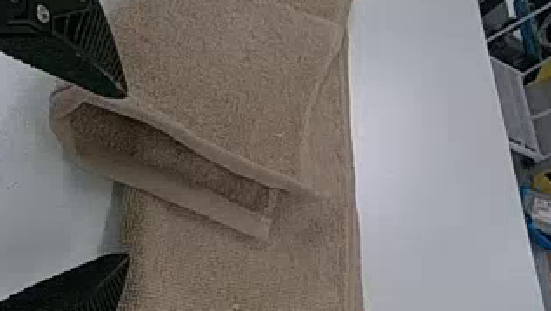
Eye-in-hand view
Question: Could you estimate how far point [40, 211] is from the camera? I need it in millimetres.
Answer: 200

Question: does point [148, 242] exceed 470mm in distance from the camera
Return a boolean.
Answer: False

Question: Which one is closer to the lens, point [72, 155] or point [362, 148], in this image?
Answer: point [72, 155]

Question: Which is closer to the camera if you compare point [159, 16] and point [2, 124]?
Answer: point [2, 124]

